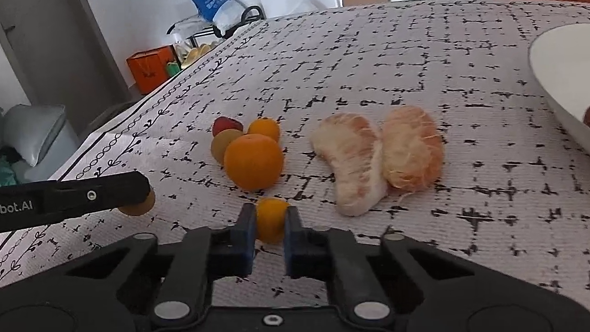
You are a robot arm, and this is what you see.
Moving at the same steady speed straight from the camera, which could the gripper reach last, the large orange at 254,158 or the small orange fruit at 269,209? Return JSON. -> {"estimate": "the large orange"}
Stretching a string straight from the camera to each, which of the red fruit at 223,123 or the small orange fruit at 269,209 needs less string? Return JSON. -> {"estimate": "the small orange fruit"}
